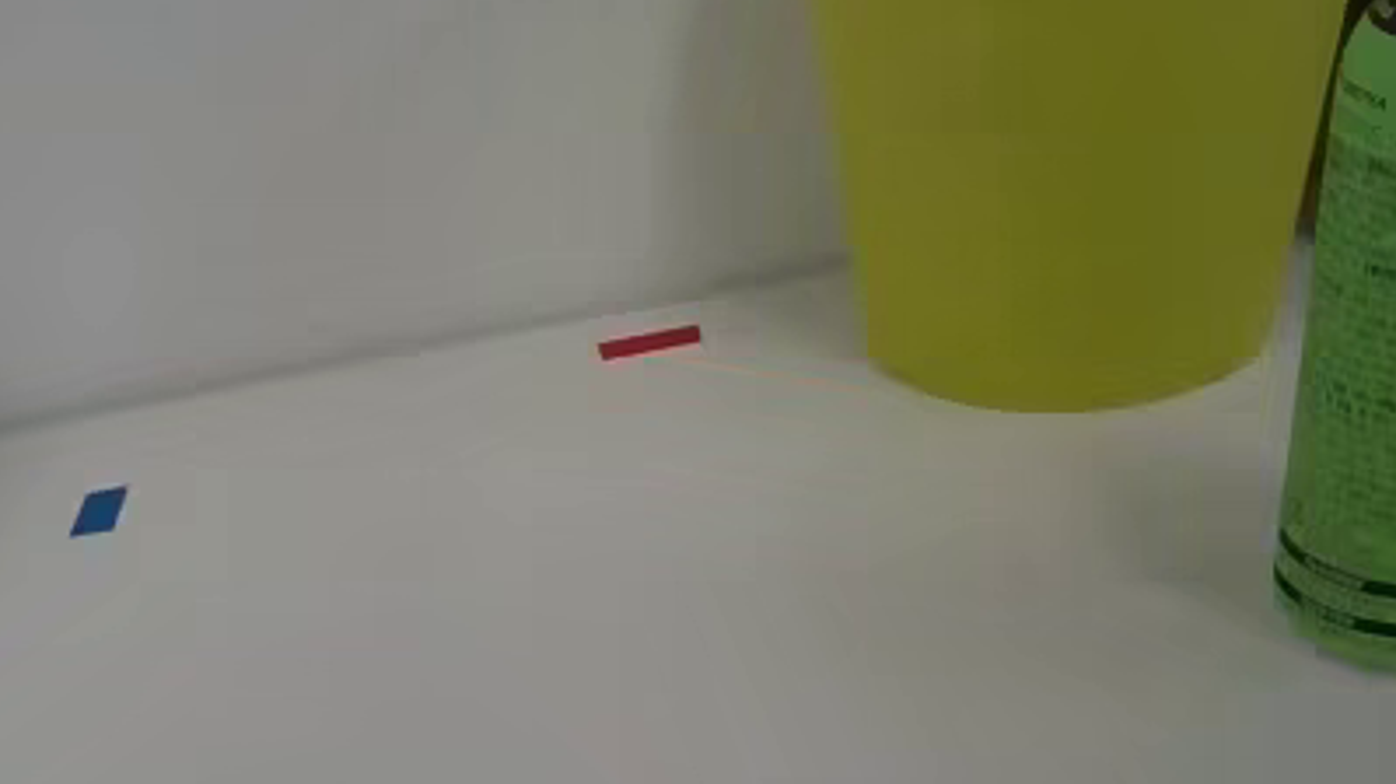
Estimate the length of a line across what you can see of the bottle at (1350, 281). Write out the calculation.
Real span ≈ 15.7 cm
Edges: (1350, 33), (1350, 659)
Span in pixels = 659 − 33 = 626 px
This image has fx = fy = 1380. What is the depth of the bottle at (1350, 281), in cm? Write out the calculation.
Depth = focal length × real span / span in pixels = 1380 × 15.7 / 626 = 34.6 cm
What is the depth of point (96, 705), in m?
0.451
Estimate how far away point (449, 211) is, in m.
0.614
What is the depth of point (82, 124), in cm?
57.8
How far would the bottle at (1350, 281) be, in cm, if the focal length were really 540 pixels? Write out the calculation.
Depth = focal length × real span / span in pixels = 540 × 15.7 / 626 = 13.5 cm
